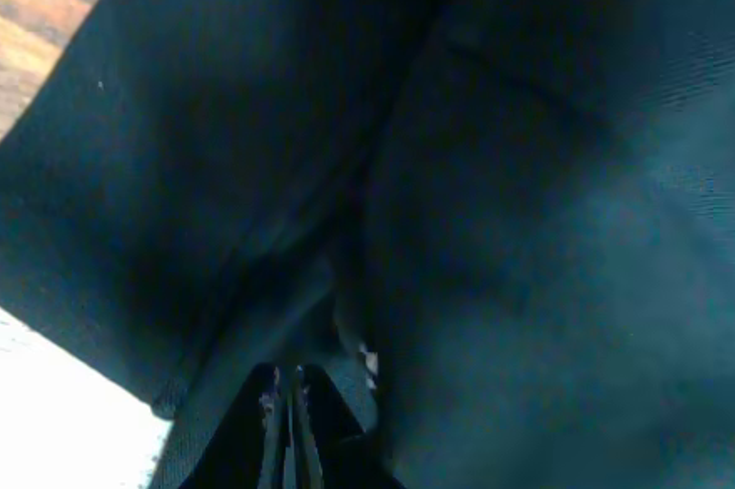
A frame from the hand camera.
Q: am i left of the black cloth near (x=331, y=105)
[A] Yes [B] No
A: A
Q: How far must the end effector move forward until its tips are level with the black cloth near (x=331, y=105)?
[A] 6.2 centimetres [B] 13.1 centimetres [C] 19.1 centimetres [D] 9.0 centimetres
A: A
